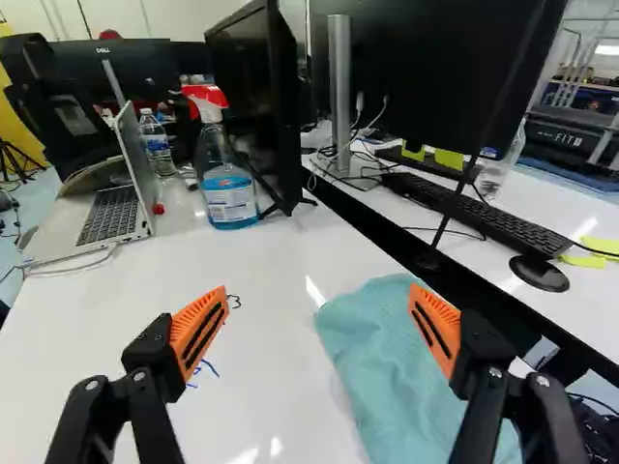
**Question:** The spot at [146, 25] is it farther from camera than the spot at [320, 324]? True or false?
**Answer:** true

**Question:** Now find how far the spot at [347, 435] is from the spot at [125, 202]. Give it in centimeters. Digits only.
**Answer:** 68.4

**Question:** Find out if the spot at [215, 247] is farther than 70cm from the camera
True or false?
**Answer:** false

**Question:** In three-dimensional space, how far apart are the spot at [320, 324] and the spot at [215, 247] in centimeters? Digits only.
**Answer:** 27.4

